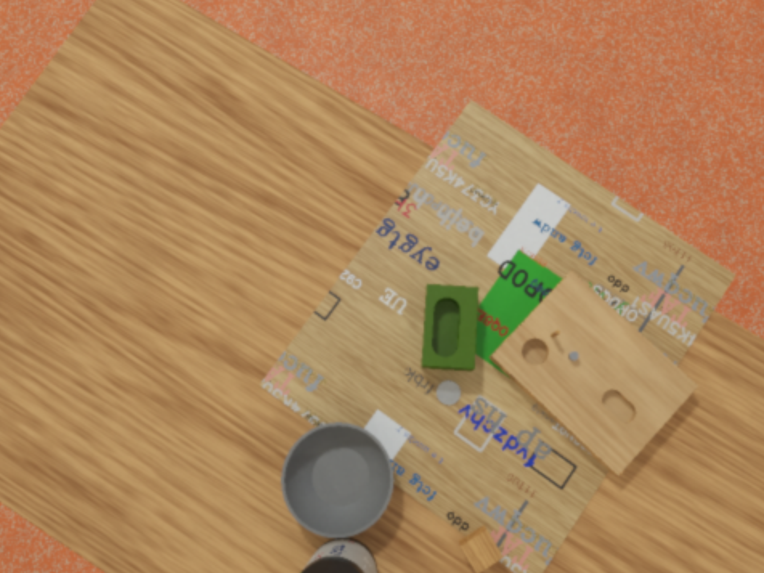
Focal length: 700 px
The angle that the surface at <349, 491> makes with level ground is 0 degrees.
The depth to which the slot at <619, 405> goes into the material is 0.4 in.
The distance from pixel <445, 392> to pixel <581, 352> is 5.5 in.
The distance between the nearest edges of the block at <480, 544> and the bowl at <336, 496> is 3.0 in.
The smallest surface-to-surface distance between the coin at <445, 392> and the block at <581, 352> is 1.6 in.
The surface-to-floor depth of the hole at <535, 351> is 0.5 in.
